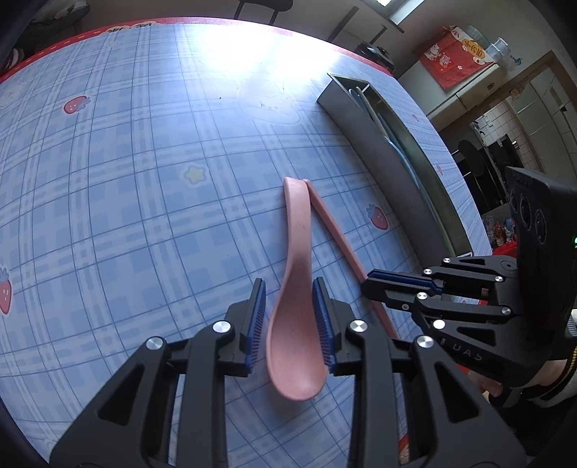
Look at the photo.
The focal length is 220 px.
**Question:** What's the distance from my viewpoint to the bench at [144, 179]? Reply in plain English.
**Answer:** The bench at [144, 179] sits about 5 in away.

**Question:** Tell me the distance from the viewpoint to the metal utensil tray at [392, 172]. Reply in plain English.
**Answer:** Depth: 8 in.

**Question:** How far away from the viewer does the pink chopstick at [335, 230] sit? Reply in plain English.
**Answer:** 7 in or so.

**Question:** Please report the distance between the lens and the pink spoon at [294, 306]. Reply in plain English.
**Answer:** That's 5 in.

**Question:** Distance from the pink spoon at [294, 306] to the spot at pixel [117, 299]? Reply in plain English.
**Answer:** Straight line: 4 in.

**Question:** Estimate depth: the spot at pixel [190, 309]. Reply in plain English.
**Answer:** Maybe 4 in.

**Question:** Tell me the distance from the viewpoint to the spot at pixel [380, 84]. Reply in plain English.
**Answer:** The spot at pixel [380, 84] sits about 16 in away.

